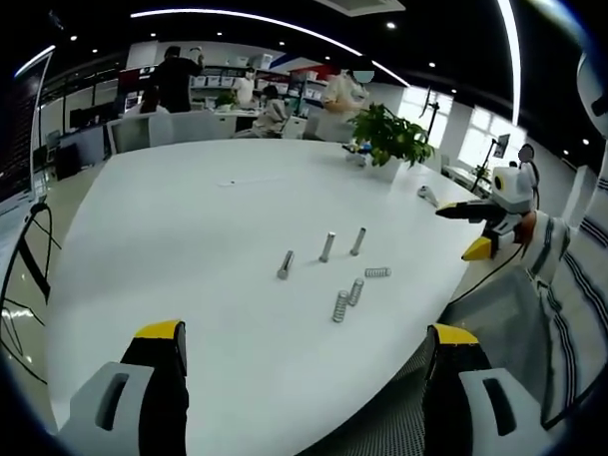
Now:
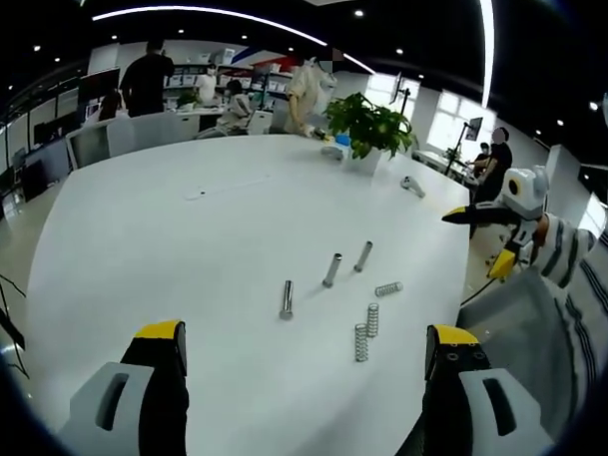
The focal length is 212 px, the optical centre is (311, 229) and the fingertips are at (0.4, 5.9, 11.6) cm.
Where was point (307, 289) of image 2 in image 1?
[304, 261]
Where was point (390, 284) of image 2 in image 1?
[380, 269]
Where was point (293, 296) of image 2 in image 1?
[291, 263]
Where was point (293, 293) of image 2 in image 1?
[292, 261]
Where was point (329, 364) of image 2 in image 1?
[309, 318]
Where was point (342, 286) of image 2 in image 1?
[336, 263]
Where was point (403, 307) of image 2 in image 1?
[388, 290]
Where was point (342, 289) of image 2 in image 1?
[335, 266]
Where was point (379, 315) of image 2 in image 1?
[363, 290]
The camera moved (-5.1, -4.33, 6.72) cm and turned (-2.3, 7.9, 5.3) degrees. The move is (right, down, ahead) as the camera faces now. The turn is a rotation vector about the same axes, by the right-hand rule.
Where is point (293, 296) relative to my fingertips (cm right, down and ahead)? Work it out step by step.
Same point in image 1: (291, 263)
Lens distortion: small
Corrected for the turn = (291, 263) rotated by (2.3, -7.9, -5.3) degrees = (264, 258)
Parallax in y = 258 - 296 = -38 px
Pixels from centre = 258 - 229 = 29 px
Depth = (focal length * move down - pixels from centre * move ahead) / parallax = (212 * (-4.33) - 29 * 6.72) / (-38) = (-917.96 - 194.88) / (-38) = -1112.84 / (-38) = 29.3 cm
Right of the camera: about -2.7 cm
Down from the camera: about 9.7 cm
From the fingertips = (right, down, depth) - fingertips = (-2.7, 9.7, 29.3) - (0.4, 5.9, 11.6) = (-3.1, 3.8, 17.7) cm
Between the fingers? no
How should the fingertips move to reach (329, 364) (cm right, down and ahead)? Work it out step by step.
Same point in image 1: (309, 318)
Lens distortion: too large to triangulate
Estimated depth: about 20.7 cm
Right of the camera: about 2.1 cm
Down from the camera: about 15.6 cm
From the fingertips = (right, down, depth) - fingertips = (2.1, 15.6, 20.7) - (0.4, 5.9, 11.6) = (1.7, 9.7, 9.1) cm
Between the fingers? no
